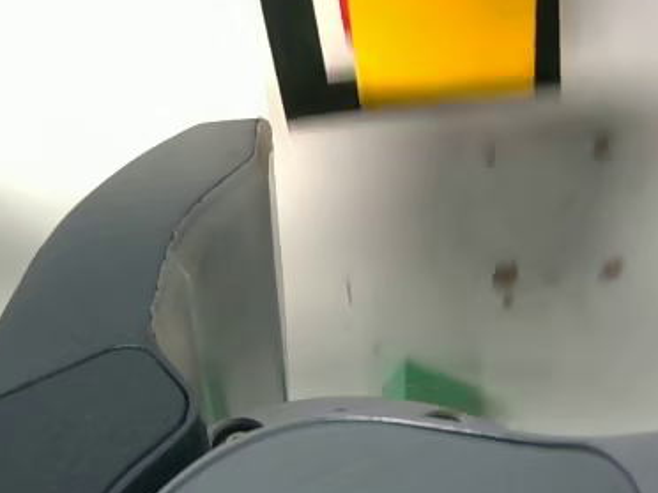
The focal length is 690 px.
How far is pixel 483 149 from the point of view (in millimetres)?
258

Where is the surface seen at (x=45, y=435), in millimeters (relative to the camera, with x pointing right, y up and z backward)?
(-28, -19, -67)

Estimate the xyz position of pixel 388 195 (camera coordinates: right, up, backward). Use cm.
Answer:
(2.3, 2.0, -27.2)

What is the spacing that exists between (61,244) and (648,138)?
221mm

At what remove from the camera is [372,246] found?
287mm

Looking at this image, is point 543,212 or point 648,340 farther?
point 648,340

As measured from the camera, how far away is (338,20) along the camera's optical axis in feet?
0.770

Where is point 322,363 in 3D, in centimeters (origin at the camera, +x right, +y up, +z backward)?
(-0.4, -5.3, -32.6)

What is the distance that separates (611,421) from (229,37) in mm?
238

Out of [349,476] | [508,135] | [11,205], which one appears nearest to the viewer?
[349,476]

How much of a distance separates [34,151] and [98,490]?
24.4 cm

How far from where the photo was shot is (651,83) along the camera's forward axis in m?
0.239

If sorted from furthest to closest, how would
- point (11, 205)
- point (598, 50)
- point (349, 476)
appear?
1. point (11, 205)
2. point (598, 50)
3. point (349, 476)

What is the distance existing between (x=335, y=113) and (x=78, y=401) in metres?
0.198

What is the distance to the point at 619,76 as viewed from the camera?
0.238 m

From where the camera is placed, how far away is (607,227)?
0.891 feet

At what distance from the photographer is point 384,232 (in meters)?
0.282

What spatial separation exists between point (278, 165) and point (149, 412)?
0.676 ft

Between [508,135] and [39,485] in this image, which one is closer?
[39,485]

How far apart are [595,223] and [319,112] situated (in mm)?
113

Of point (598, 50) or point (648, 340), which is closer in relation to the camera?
point (598, 50)

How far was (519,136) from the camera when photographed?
0.254m

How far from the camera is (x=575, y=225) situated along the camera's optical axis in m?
0.273
